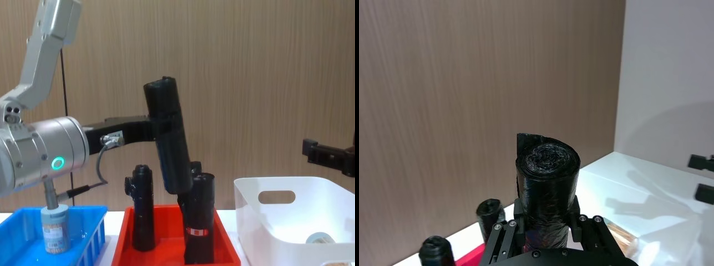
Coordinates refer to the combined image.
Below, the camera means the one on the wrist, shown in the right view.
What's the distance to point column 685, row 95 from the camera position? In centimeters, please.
71.5 centimeters
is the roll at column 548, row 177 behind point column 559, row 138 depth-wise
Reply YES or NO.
NO
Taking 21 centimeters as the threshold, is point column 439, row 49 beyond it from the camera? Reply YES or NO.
YES
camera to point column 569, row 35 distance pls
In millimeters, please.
645 millimeters
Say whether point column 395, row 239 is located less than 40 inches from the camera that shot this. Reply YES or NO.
YES
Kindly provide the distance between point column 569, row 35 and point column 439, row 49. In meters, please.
0.383 meters
